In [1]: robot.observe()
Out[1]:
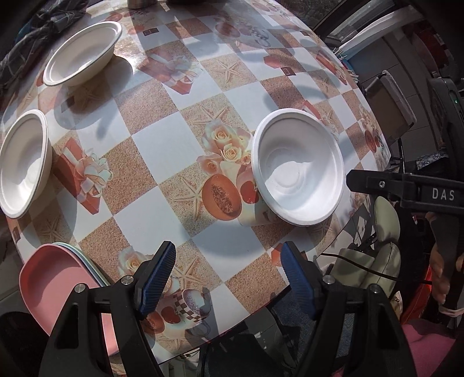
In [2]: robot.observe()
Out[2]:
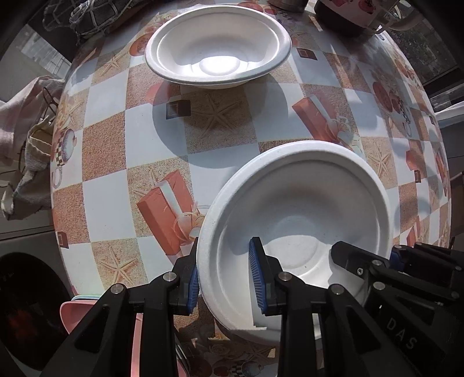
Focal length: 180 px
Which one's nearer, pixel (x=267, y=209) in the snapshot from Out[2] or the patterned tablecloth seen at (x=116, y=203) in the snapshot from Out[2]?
pixel (x=267, y=209) in the snapshot from Out[2]

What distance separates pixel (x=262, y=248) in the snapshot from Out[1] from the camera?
20.2 cm

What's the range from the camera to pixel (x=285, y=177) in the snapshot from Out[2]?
10.6 cm

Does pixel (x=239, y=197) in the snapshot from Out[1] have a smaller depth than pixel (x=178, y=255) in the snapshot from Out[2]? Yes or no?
no

